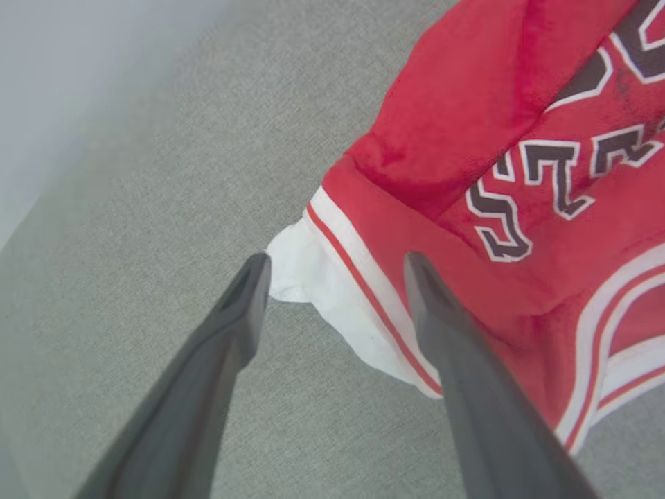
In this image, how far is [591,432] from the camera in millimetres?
160

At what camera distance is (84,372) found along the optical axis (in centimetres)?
26.5

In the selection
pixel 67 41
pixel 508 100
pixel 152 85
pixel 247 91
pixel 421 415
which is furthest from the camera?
pixel 67 41

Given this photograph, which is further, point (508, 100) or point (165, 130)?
point (165, 130)

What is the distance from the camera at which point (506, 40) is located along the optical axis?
5.82 inches

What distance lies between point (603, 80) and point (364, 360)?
179 mm

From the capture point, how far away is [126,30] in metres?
0.391

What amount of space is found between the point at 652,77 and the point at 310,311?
0.210 m

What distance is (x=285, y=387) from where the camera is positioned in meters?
0.208

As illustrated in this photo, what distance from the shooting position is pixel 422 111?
0.164 m

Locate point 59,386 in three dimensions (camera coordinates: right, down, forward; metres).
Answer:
(-0.217, 0.109, 0.274)

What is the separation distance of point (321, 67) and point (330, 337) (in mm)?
175

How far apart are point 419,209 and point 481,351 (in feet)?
0.384

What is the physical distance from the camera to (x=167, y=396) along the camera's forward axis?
2.52 inches

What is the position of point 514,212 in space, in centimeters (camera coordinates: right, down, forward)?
(9.0, -1.9, 16.1)

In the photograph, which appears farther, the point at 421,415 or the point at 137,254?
the point at 137,254

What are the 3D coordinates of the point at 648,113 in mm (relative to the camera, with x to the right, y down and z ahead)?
(144, -62, 139)

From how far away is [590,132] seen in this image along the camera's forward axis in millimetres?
146

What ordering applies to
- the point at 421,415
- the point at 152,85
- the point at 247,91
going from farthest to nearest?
the point at 152,85, the point at 247,91, the point at 421,415

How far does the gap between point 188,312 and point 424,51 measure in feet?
0.709

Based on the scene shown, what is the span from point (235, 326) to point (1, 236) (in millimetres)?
696

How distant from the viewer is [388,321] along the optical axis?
15.6 centimetres

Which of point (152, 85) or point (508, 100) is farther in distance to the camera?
point (152, 85)
